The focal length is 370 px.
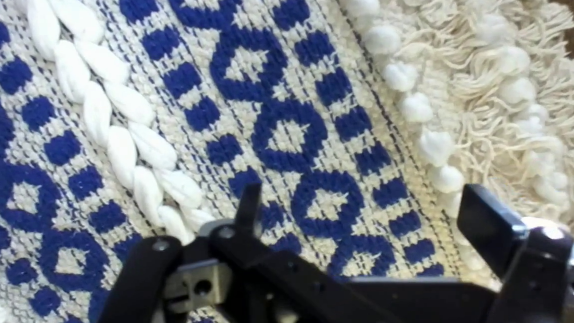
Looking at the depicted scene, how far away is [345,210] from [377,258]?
0.118ft

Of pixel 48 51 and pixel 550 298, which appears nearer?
pixel 550 298

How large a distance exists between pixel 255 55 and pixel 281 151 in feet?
0.168

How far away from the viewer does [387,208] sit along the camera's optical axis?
0.201 metres

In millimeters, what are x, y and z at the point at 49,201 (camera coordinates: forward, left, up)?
(200, 128, -22)

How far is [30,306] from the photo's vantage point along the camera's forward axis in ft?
0.706

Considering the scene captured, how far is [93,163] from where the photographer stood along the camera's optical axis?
0.195 meters

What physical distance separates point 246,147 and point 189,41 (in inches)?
2.44

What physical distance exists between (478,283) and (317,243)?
9.9cm

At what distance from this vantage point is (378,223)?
20.3cm

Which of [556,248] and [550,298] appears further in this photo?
[556,248]

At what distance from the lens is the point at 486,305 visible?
0.085 m

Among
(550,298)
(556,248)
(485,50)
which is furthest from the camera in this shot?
(485,50)

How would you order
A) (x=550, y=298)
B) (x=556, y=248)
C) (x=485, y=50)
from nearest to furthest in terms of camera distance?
(x=550, y=298)
(x=556, y=248)
(x=485, y=50)

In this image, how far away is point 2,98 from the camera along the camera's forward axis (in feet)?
0.637

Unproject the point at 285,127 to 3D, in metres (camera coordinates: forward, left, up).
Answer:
(0.192, 0.001, 0.018)

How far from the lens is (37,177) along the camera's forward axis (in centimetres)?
19.8

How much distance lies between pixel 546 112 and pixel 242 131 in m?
0.161

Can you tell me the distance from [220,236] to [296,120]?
94 millimetres

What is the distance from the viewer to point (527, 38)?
0.198 m

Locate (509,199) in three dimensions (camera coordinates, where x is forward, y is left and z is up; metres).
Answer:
(0.198, -0.120, -0.021)

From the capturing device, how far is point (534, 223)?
20.0cm
